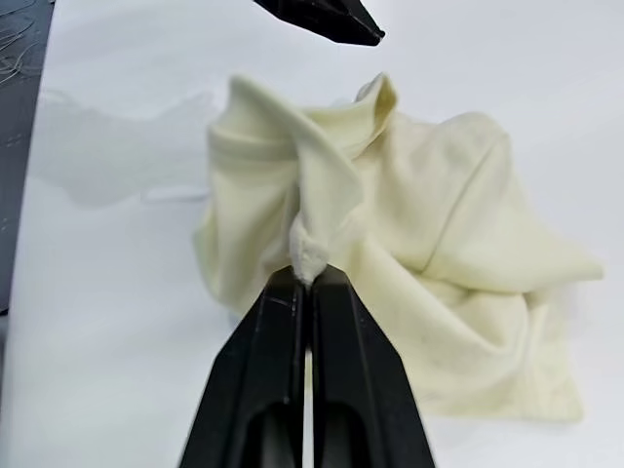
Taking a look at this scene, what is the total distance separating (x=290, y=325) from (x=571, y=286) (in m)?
0.164

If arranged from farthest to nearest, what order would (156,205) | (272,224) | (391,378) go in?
1. (156,205)
2. (272,224)
3. (391,378)

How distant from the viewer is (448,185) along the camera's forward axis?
0.128m

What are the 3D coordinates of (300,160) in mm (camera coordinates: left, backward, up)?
(3, -95, 29)

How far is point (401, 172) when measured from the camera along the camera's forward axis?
0.134 m

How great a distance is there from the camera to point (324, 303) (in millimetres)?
70

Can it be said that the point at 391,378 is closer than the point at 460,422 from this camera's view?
Yes

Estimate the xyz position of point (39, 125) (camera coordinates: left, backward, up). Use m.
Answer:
(0.233, -0.250, 0.107)

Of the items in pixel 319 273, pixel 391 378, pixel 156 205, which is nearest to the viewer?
pixel 391 378

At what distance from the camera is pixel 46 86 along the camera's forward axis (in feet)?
0.894

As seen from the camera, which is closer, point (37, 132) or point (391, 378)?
point (391, 378)

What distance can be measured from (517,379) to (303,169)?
0.406 feet

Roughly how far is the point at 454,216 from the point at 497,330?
5.0 cm

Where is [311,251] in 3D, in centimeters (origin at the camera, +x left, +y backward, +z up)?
(0.0, -8.3, 0.0)

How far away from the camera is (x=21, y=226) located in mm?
207

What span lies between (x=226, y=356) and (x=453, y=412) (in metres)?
0.111

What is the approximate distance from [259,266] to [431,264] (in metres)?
0.073

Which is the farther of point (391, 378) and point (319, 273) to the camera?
point (319, 273)

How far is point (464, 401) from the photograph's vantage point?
4.86 inches

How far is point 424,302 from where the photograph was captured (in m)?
0.112

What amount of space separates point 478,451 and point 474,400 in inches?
0.85

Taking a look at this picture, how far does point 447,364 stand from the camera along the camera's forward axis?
0.383 feet

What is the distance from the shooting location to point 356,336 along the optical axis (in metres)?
0.064
